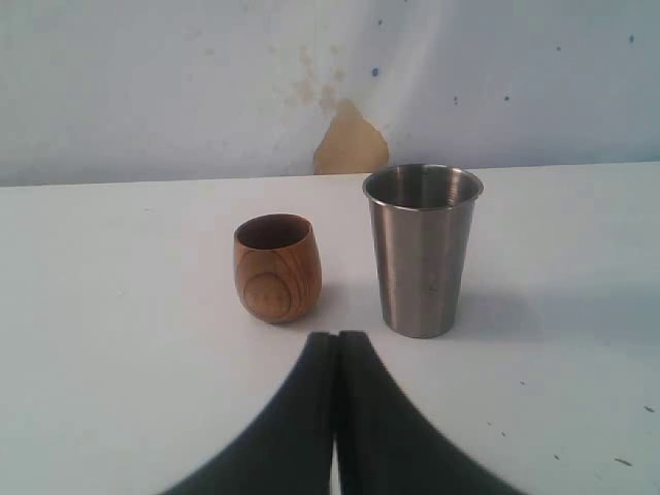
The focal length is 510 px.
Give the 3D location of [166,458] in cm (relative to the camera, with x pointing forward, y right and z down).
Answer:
(30.8, -9.7, 14.0)

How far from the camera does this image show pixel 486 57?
650 millimetres

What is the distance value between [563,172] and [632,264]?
0.240 meters

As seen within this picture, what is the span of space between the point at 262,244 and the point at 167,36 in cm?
36.4

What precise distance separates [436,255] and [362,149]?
0.378 metres

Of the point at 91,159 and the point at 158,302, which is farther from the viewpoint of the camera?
the point at 91,159

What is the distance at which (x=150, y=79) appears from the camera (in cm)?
67.2

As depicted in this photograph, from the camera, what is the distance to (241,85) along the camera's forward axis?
26.49 inches

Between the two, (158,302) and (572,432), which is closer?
(572,432)

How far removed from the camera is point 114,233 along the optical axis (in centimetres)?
58.0

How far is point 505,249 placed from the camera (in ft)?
1.678

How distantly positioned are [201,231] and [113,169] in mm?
243

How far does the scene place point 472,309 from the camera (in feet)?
1.393

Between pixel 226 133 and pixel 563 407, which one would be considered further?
pixel 226 133

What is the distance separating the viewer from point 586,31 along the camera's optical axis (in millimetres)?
634

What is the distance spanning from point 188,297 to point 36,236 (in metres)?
0.243

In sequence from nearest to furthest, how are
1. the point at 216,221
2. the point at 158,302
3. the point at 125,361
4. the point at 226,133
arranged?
the point at 125,361 → the point at 158,302 → the point at 216,221 → the point at 226,133

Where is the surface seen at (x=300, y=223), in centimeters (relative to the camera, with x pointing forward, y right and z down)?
(42.8, -2.3, -0.1)

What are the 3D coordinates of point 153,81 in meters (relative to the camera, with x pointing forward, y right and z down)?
(0.674, -0.231, -0.189)

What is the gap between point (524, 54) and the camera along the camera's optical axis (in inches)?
25.51

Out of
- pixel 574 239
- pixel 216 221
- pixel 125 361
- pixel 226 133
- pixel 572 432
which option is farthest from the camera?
pixel 226 133

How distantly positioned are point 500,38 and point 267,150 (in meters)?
0.335

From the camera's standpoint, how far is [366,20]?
0.634 metres
